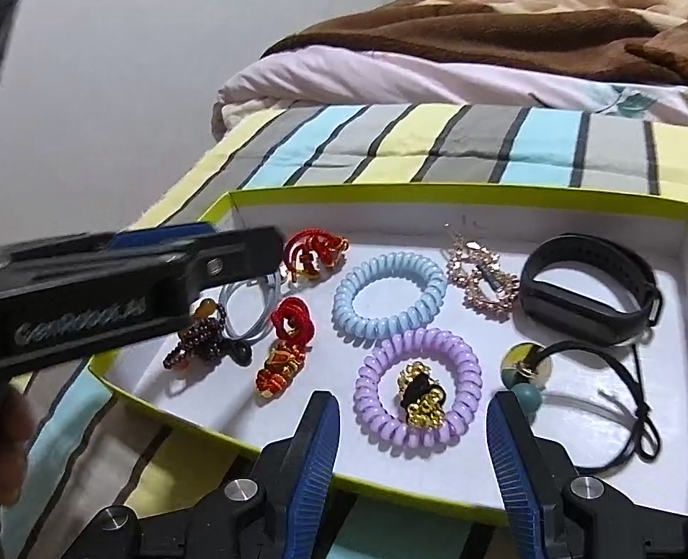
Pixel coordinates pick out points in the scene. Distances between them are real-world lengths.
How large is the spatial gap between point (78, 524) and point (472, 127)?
1.192ft

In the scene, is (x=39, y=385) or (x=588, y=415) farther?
(x=39, y=385)

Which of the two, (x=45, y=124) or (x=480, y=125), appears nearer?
(x=480, y=125)

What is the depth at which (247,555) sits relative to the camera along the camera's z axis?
0.215 feet

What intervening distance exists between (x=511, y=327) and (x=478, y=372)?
0.031 meters

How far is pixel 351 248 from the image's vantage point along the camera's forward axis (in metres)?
0.253

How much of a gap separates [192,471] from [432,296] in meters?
0.137

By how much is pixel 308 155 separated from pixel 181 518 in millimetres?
322

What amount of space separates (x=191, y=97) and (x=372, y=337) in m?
1.328

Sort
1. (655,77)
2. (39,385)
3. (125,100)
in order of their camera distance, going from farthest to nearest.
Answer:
(125,100)
(655,77)
(39,385)

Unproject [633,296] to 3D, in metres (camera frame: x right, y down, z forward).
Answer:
(0.127, 0.007, 0.166)

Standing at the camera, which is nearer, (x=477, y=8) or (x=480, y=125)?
(x=480, y=125)

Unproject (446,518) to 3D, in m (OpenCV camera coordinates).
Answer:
(0.033, 0.083, 0.135)

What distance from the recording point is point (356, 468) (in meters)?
0.157

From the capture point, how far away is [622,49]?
0.455 meters

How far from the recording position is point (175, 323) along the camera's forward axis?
0.103 m

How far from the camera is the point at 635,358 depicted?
0.485ft

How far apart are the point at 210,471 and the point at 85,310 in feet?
0.389

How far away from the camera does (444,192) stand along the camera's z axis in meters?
0.222

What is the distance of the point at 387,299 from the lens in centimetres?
21.6

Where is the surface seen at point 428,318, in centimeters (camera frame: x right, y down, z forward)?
(3.8, 1.8, 19.6)

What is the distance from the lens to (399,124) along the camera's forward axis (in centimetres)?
34.5

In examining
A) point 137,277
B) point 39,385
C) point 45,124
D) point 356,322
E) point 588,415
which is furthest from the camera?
point 45,124
